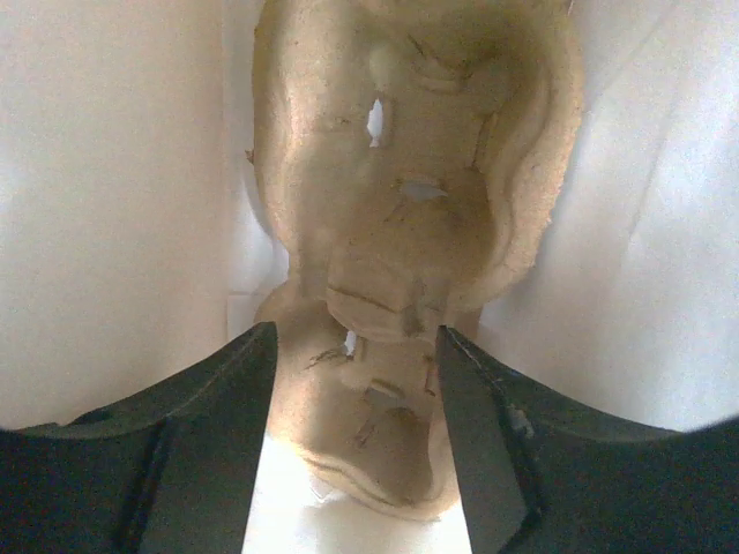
Query: distance from camera to the point at (178, 23)? Use a full sentence.
Result: The photo places the point at (178, 23) at a depth of 16.8 centimetres.
Query: What's the camera depth reading for the point at (475, 447)? Use a full sentence.
Result: The camera sees the point at (475, 447) at a depth of 10.0 centimetres.
Query: Could you estimate how far the point at (316, 119) is from the camera? Use a full sentence.
Result: The distance between the camera and the point at (316, 119) comes out to 13.5 centimetres.
Query: the depth at the point at (498, 365)? Use a full sentence.
Result: Looking through the camera, the point at (498, 365) is about 10.6 centimetres away.
Query: From this vantage point, how far off is the point at (413, 132)? Use a full sentence.
Result: From the lens, the point at (413, 132) is about 14.2 centimetres away.
Query: Can you tell how far the point at (564, 47) is from the camera? Use a full sentence.
Result: In this image, the depth of the point at (564, 47) is roughly 10.2 centimetres.
